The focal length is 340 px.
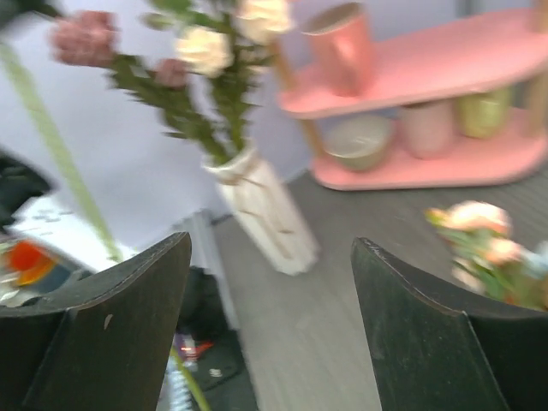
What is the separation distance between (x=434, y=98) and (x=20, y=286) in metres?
0.890

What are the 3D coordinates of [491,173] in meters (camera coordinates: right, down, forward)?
(0.320, -0.047, 0.493)

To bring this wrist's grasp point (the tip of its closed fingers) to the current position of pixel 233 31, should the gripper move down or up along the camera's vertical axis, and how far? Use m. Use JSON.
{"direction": "up", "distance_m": 0.180}

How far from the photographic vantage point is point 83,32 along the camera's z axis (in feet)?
1.163

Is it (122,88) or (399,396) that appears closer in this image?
(399,396)

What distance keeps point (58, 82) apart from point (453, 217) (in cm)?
66.0

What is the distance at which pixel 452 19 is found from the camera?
689mm

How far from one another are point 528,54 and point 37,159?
31.26 inches

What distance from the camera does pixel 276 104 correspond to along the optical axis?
2.327 ft

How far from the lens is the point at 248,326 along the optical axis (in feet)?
1.733

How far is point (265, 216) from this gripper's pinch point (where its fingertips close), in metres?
0.309

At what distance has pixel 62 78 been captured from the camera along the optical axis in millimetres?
574

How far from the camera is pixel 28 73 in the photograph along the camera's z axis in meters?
0.556

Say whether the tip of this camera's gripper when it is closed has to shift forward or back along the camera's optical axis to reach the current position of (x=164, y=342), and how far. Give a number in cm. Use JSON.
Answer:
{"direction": "back", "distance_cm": 2.9}

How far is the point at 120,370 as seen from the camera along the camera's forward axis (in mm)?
86

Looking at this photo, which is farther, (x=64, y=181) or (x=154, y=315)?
(x=64, y=181)

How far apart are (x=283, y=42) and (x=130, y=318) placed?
641 mm

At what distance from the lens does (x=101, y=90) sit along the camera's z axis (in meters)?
0.603

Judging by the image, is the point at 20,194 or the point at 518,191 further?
the point at 518,191

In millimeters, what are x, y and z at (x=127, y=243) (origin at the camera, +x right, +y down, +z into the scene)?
(-356, 92, 802)

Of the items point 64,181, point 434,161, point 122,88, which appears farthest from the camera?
point 64,181

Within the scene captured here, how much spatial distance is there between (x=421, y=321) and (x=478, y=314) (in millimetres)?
18

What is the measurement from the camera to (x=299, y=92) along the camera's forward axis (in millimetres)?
562

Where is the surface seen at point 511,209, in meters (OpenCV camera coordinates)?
(0.334, 0.006, 0.469)

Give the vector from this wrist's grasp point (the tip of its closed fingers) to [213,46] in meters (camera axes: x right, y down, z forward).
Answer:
(-0.053, -0.162, 0.154)

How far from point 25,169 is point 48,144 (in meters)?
0.214

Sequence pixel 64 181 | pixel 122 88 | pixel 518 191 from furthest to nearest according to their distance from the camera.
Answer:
pixel 64 181
pixel 518 191
pixel 122 88
